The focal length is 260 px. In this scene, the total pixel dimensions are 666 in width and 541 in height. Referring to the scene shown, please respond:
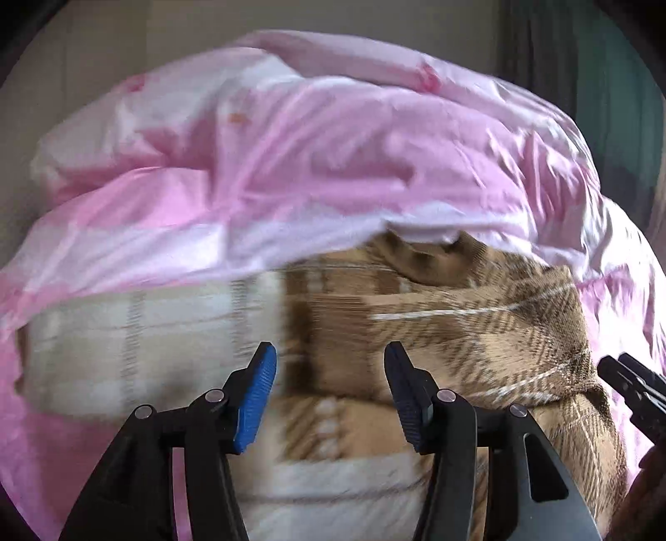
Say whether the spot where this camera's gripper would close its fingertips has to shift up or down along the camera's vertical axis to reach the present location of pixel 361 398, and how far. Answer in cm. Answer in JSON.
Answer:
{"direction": "down", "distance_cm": 3.9}

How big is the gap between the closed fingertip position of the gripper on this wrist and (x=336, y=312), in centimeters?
6.7

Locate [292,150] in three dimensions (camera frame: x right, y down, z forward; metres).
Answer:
(-0.054, -0.193, 0.337)

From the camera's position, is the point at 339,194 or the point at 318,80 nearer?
the point at 339,194

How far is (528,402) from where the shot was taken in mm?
140

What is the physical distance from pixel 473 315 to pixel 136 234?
0.384 m

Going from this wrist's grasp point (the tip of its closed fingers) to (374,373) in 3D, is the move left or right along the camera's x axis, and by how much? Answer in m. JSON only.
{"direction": "right", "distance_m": 0.030}

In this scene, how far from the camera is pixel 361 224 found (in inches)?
10.47

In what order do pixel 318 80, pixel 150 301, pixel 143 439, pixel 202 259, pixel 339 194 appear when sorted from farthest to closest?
pixel 318 80, pixel 339 194, pixel 202 259, pixel 150 301, pixel 143 439

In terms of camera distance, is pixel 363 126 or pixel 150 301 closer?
pixel 150 301

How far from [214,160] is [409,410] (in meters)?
0.401

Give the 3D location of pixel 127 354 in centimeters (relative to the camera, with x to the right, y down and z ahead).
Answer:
(-15.6, 5.6, 14.7)

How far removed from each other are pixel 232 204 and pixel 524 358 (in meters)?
0.394

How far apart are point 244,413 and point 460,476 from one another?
0.065 meters

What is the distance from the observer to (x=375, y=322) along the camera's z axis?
0.634ft

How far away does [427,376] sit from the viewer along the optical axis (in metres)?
0.087

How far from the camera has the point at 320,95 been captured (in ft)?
1.054

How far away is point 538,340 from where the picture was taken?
0.177 metres

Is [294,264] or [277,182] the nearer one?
[294,264]

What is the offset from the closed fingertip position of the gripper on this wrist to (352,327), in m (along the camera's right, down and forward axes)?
(0.017, -0.001, 0.058)

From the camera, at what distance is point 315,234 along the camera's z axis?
264mm

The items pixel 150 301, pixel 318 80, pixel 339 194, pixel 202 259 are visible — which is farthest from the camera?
pixel 318 80

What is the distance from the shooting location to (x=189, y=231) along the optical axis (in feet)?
0.922

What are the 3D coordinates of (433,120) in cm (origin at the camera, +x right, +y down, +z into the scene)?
(15.8, -24.7, 31.1)

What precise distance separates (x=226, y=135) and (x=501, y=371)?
0.444 m

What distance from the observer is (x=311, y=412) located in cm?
14.1

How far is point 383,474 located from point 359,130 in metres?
0.390
